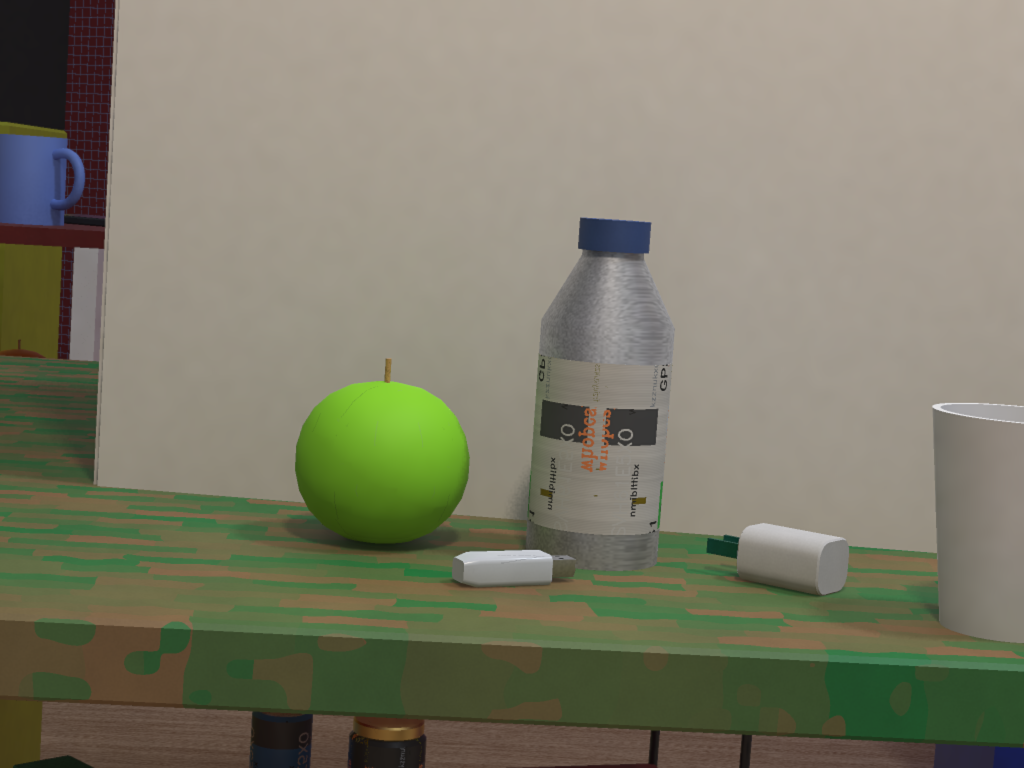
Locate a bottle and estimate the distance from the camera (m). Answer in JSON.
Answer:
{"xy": [602, 406], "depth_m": 0.773}

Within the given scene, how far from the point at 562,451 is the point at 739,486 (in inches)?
5.16

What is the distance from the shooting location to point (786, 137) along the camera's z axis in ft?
2.824

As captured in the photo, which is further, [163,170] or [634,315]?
[163,170]

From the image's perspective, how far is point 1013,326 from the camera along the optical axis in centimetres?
86.2

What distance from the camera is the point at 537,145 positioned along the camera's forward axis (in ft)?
2.852

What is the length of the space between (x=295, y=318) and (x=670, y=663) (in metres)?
0.306

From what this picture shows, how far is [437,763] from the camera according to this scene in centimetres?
297.4

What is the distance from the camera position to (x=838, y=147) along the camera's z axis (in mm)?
860

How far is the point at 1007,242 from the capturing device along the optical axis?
0.858 metres

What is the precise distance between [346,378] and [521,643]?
0.870 feet

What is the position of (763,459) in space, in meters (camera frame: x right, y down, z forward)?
(0.116, 0.035, 0.876)

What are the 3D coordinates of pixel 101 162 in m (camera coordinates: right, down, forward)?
(-1.173, -0.633, 5.408)

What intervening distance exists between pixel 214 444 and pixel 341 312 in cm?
8.8

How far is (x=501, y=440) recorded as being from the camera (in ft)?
2.900

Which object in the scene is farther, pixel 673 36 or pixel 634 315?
pixel 673 36

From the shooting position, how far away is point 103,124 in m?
5.396

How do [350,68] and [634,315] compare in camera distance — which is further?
[350,68]
